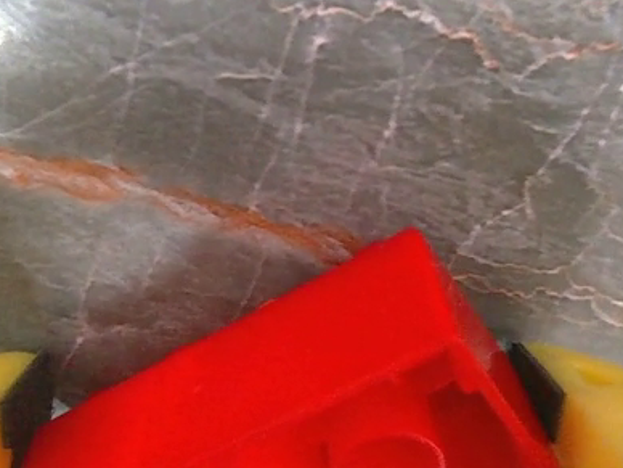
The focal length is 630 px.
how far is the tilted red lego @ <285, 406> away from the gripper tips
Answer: 0.03 metres
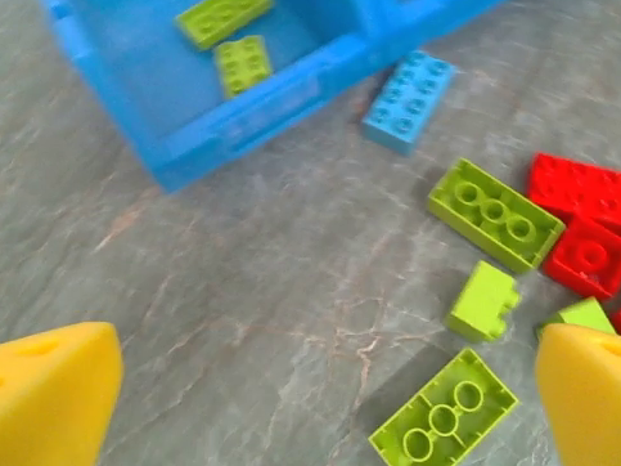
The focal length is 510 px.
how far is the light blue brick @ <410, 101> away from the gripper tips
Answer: 0.23 metres
